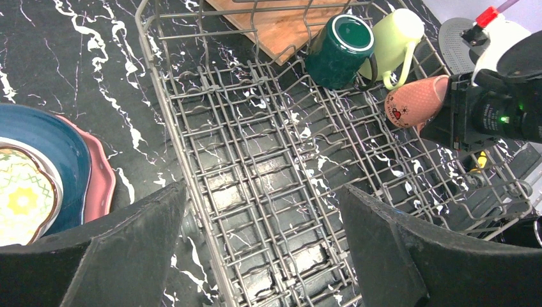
Question: With col = 1 - int(2 * x / width), which index would the pink plate @ (102, 175) get, column 0 or column 1?
Answer: Column 1

Question: Which of the gripper's sides, left or right, faces away from the teal mug from the wrist camera's view?
Answer: Left

